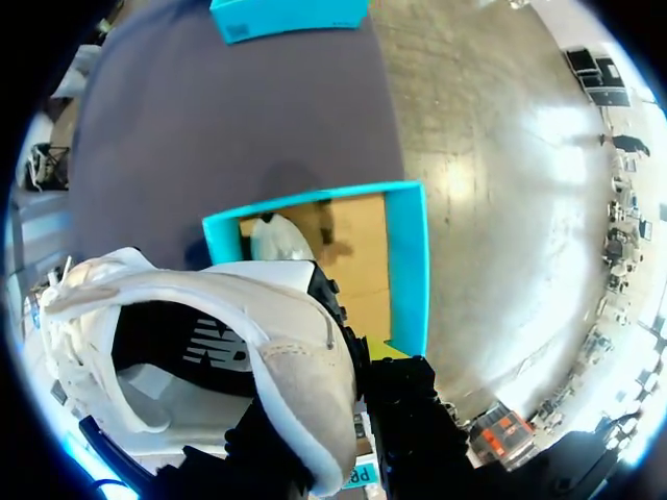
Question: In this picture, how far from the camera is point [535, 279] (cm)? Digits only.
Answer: 179.7

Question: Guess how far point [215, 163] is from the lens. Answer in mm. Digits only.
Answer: 335

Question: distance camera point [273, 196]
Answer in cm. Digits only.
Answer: 37.9

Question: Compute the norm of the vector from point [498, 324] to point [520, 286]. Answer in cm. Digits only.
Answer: 45.5

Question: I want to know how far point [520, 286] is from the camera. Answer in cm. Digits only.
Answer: 174.9

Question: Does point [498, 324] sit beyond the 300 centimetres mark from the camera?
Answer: No.

